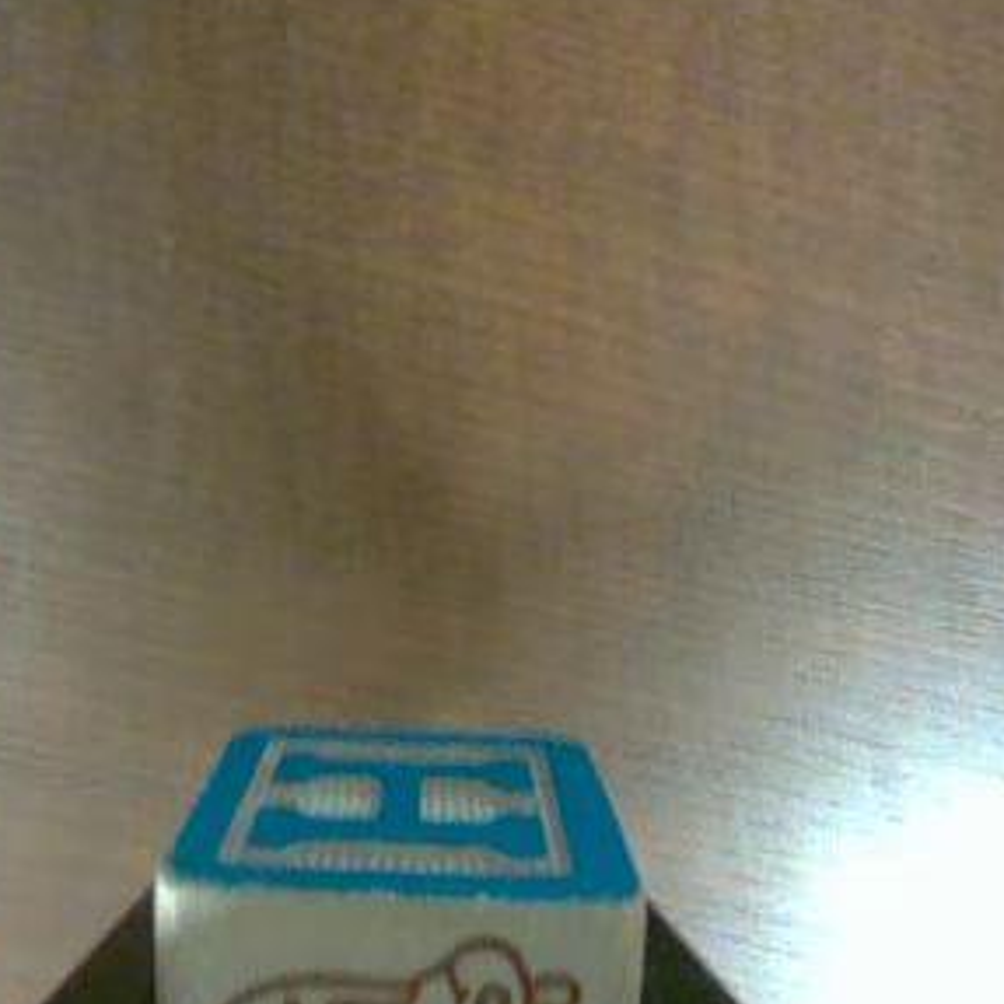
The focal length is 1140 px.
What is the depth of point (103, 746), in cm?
11.7
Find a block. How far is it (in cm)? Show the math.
Position in the image: (404, 914)
Endpoints: (159, 944), (641, 944)
Span in the image = 641 − 159 = 482 px
True span ≈ 3.0 cm
Distance = focal length × true span ÷ span in the image = 1140 × 3.0 ÷ 482 = 7.1 cm
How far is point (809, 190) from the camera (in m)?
0.095
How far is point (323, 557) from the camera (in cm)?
10.9
